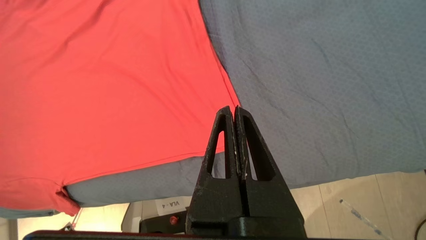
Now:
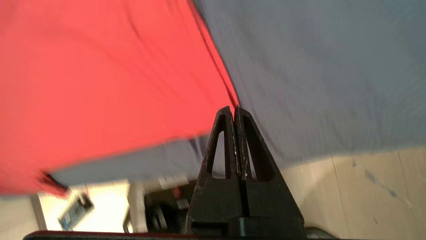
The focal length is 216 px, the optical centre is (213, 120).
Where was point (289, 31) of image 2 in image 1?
[286, 78]
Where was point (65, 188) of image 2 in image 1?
[76, 203]
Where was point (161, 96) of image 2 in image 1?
[184, 121]
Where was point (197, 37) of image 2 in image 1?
[218, 77]
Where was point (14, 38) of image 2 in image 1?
[59, 68]
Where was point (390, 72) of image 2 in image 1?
[359, 111]
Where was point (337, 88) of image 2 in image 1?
[322, 121]
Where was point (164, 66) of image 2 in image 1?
[189, 98]
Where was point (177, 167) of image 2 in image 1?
[189, 184]
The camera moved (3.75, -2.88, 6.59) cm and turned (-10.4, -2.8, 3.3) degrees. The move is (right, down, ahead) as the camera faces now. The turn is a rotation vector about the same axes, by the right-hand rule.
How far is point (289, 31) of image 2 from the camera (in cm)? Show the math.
Match in image 1: (286, 78)
Lens distortion: small
Without the rotation = (286, 78) rotated by (10.4, 2.8, -3.3) degrees = (299, 29)
Disparity in x = 299 - 289 = 10 px
Pixels from centre = 299 - 213 = 86 px
Depth = (focal length * move right - pixels from centre * move ahead) / disparity = (216 * 3.75 - 86 * 6.59) / 10 = (810 - 566.74) / 10 = 243.26 / 10 = 24.3 cm
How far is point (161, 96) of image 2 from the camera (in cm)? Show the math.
Match in image 1: (184, 121)
Lens distortion: small
Without the rotation = (184, 121) rotated by (10.4, 2.8, -3.3) degrees = (193, 83)
Disparity in x = 193 - 161 = 32 px
Pixels from centre = 193 - 213 = -20 px
Depth = (focal length * move right - pixels from centre * move ahead) / disparity = (216 * 3.75 - (-20) * 6.59) / 32 = (810 - (-131.8)) / 32 = 941.8 / 32 = 29.4 cm
